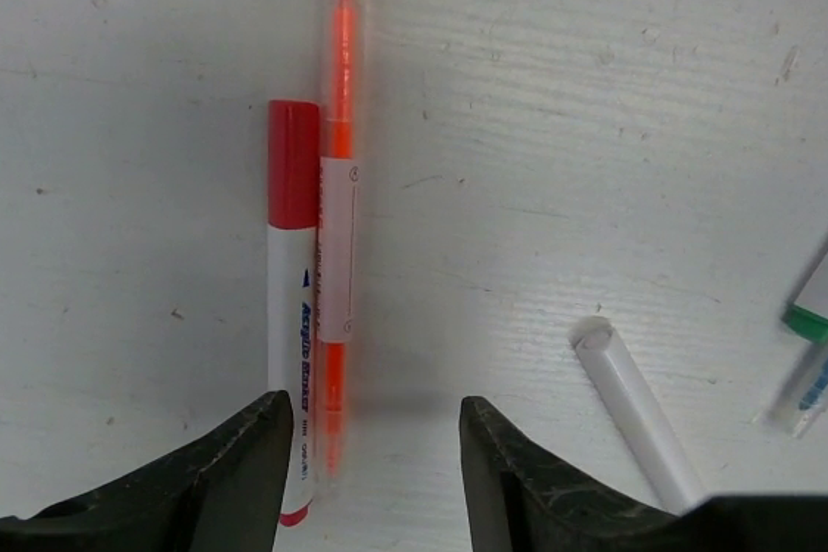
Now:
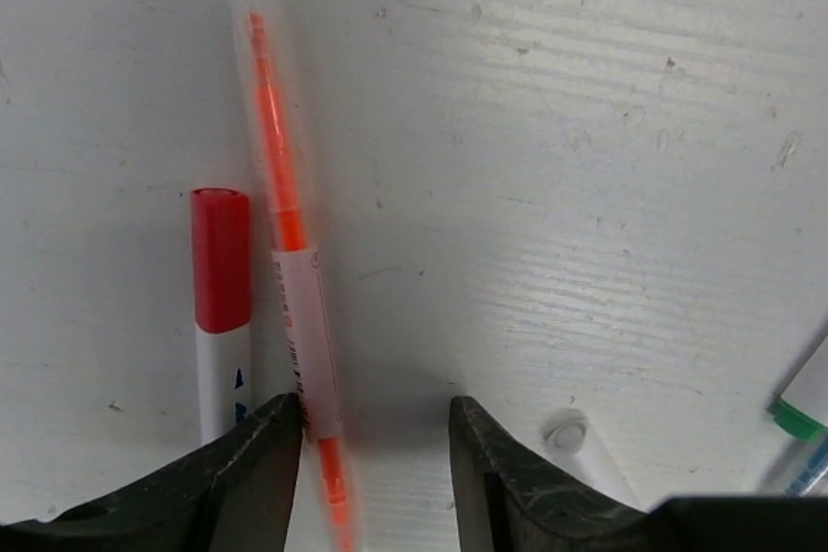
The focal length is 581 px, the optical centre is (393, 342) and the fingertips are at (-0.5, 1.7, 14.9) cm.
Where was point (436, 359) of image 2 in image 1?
[472, 266]
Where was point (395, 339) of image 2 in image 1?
[435, 246]
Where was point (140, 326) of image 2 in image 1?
[209, 231]
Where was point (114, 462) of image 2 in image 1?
[173, 372]
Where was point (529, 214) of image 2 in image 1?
[558, 125]
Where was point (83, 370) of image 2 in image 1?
[151, 276]
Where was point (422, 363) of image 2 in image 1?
[458, 269]
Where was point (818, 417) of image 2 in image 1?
out of view
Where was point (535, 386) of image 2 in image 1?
[564, 292]
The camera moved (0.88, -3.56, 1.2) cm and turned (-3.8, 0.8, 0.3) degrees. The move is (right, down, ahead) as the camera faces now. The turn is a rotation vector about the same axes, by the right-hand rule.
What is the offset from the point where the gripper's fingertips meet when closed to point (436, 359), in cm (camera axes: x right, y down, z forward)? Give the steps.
Same point in image 1: (472, 266)
Lens distortion: small
With the camera's turn undone = (472, 266) rotated by (3.8, -0.8, -0.3) degrees = (464, 226)
Shift in y = 226 - 359 = -133 px
Pixels from centre = 226 - 342 = -116 px
Depth = (focal length * move down - pixels from centre * move ahead) / shift = (581 * (-3.56) - (-116) * 1.2) / (-133) = (-2068.36 - (-139.2)) / (-133) = -1929.16 / (-133) = 14.5 cm
Right of the camera = (x - centre x) * depth / focal length = (436 - 393) * 14.5 / 581 = 1.1 cm
Down from the camera = (y - centre y) * depth / focal length = (359 - 342) * 14.5 / 581 = 0.4 cm
From the fingertips = (right, down, depth) - fingertips = (1.1, 0.4, 14.5) - (-0.5, 1.7, 14.9) = (1.6, -1.3, -0.4) cm
Is that point where the fingertips would close? maybe
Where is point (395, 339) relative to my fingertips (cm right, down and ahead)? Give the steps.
Same point in image 1: (435, 246)
Lens distortion: small
With the camera's turn undone = (435, 246) rotated by (3.8, -0.8, -0.3) degrees = (427, 206)
Shift in y = 206 - 339 = -133 px
Pixels from centre = 206 - 342 = -136 px
Depth = (focal length * move down - pixels from centre * move ahead) / shift = (581 * (-3.56) - (-136) * 1.2) / (-133) = (-2068.36 - (-163.2)) / (-133) = -1905.16 / (-133) = 14.3 cm
Right of the camera = (x - centre x) * depth / focal length = (395 - 393) * 14.3 / 581 = 0.0 cm
Down from the camera = (y - centre y) * depth / focal length = (339 - 342) * 14.3 / 581 = -0.1 cm
From the fingertips = (right, down, depth) - fingertips = (0.0, -0.1, 14.3) - (-0.5, 1.7, 14.9) = (0.5, -1.8, -0.6) cm
Is that point where the fingertips would close? maybe
